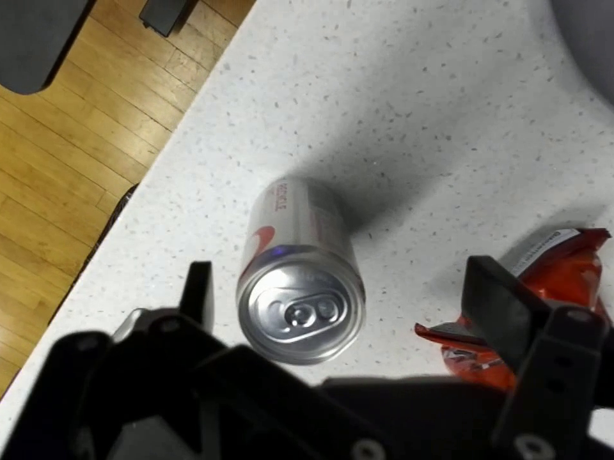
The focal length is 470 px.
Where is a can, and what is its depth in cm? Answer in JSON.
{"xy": [299, 291], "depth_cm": 19.4}
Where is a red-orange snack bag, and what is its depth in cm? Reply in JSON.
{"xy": [558, 269], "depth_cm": 24.8}
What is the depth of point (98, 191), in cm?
125.6
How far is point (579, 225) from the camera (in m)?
0.28
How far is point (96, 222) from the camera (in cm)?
129.5
